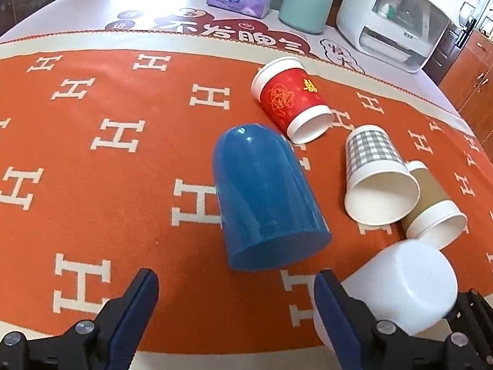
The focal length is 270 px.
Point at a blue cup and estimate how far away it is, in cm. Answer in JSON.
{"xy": [275, 226], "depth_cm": 16.3}
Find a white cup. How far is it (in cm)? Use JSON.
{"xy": [408, 286], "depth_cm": 11.9}
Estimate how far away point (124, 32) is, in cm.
38.3
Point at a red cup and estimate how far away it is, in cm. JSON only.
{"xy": [282, 86], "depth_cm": 26.8}
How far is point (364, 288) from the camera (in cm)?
13.8
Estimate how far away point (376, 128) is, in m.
0.26
